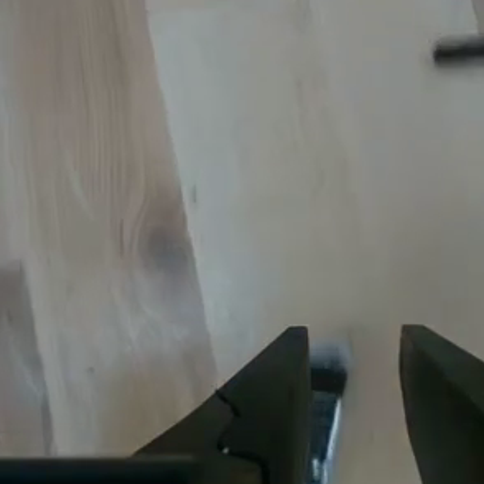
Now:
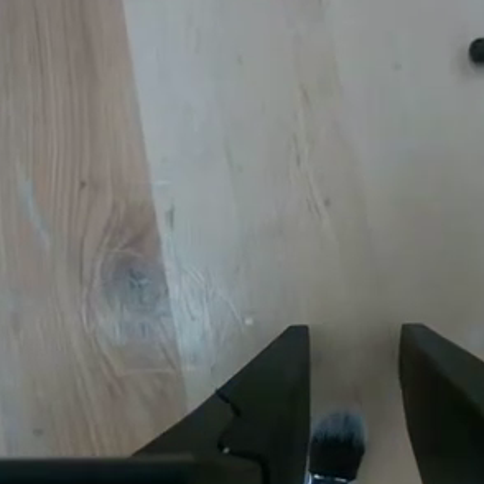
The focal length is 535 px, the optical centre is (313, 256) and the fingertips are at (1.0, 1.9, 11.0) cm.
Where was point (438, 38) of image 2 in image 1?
[406, 38]
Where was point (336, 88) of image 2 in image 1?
[326, 87]
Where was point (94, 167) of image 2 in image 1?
[129, 154]
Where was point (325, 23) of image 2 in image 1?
[314, 32]
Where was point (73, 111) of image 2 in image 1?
[110, 109]
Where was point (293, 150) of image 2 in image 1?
[292, 140]
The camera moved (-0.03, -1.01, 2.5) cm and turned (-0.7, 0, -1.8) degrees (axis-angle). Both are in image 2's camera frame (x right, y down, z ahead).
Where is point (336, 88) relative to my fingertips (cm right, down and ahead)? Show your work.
Same point in image 1: (326, 87)
Lens distortion: small
Corrected for the turn = (326, 87) rotated by (0.7, 0, 1.8) degrees = (331, 80)
Shift in y = 80 - 88 = -8 px, too small to triangulate
Depth by eye ≈ 11.5 cm
Right of the camera = (x - centre x) * depth / focal length = (336 - 313) * 11.5 / 535 = 0.5 cm
Down from the camera = (y - centre y) * depth / focal length = (88 - 256) * 11.5 / 535 = -3.6 cm
Offset = (right, down, depth) - fingertips = (0.5, -3.6, 11.5) - (1.0, 1.9, 11.0) = (-0.5, -5.5, 0.5) cm
Would closing now pinch that exact spot? no
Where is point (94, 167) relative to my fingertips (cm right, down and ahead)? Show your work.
Same point in image 1: (129, 154)
Lens distortion: small
Corrected for the turn = (129, 154) rotated by (0.7, 0, 1.8) degrees = (132, 141)
Shift in x = 132 - 94 = 38 px
Pixels from centre = 132 - 313 = -181 px
Depth = (focal length * move right - pixels from centre * move ahead) / shift = (535 * (-0.03) - (-181) * 2.5) / 38 = (-16.05 - (-452.5)) / 38 = 436.45 / 38 = 11.5 cm
Right of the camera = (x - centre x) * depth / focal length = (94 - 313) * 11.5 / 535 = -4.7 cm
Down from the camera = (y - centre y) * depth / focal length = (167 - 256) * 11.5 / 535 = -1.9 cm
Offset = (right, down, depth) - fingertips = (-4.7, -1.9, 11.5) - (1.0, 1.9, 11.0) = (-5.7, -3.8, 0.5) cm
Would closing now pinch that exact spot? no
